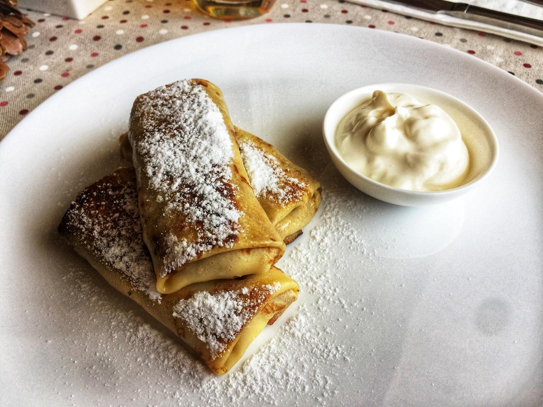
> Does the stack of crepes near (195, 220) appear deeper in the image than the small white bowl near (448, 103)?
no
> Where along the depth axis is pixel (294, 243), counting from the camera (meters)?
0.319
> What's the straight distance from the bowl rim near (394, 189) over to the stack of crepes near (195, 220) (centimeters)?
9.1
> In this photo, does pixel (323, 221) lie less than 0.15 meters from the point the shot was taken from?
no
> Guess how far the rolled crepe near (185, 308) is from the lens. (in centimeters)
27.9
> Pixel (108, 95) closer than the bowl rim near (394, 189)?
no
